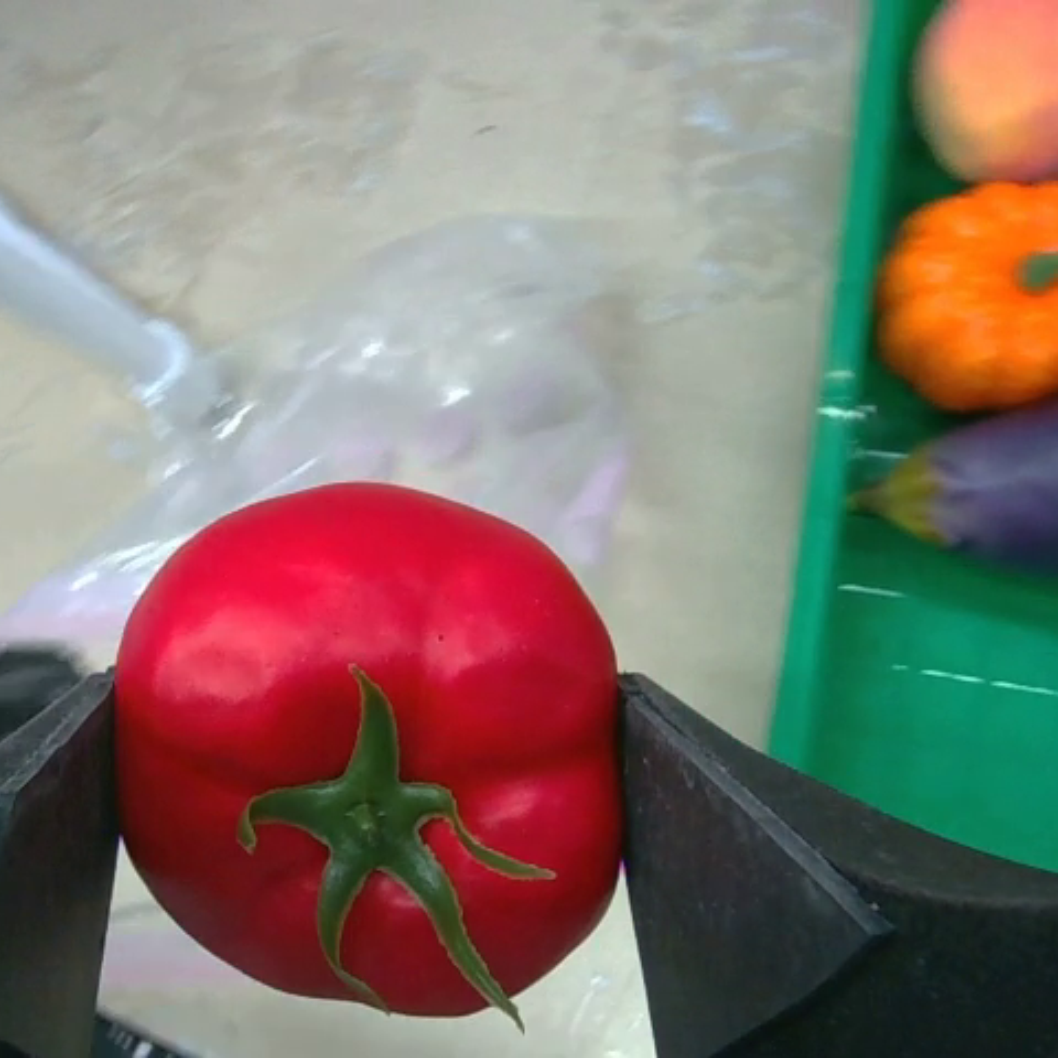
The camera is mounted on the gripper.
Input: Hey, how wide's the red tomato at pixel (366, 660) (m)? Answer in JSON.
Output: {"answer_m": 0.069}
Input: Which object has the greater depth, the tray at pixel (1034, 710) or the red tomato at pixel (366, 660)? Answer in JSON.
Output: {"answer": "tray"}
